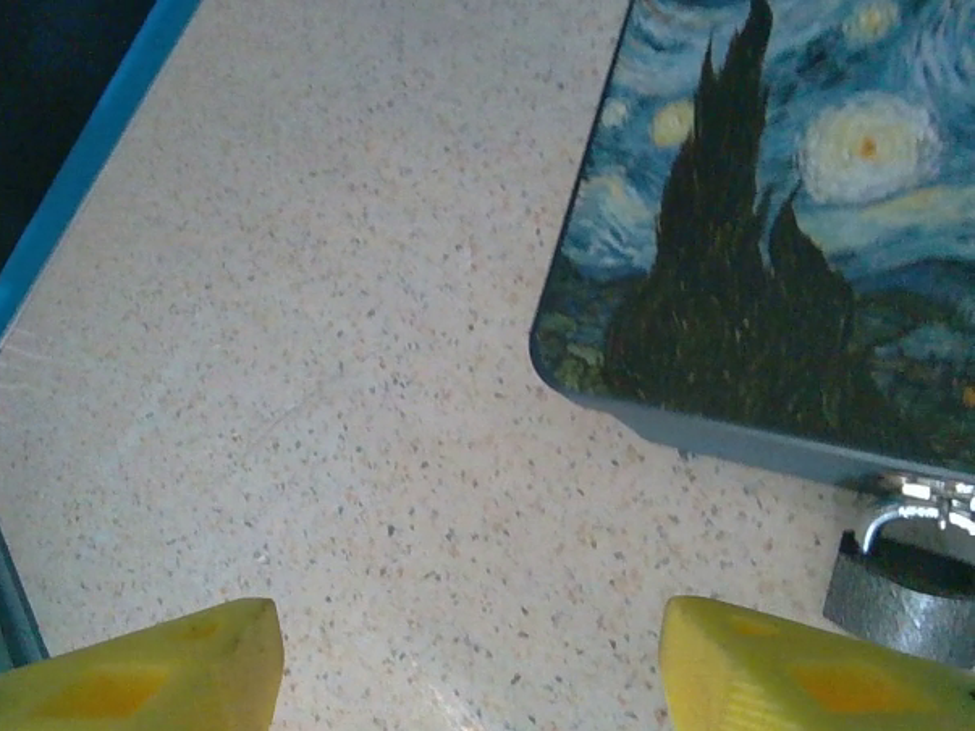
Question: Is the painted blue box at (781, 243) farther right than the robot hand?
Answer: Yes.

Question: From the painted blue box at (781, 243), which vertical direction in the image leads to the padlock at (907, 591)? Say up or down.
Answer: Down.

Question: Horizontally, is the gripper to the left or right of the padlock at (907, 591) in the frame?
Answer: Left.

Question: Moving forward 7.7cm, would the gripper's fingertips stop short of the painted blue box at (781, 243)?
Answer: No.

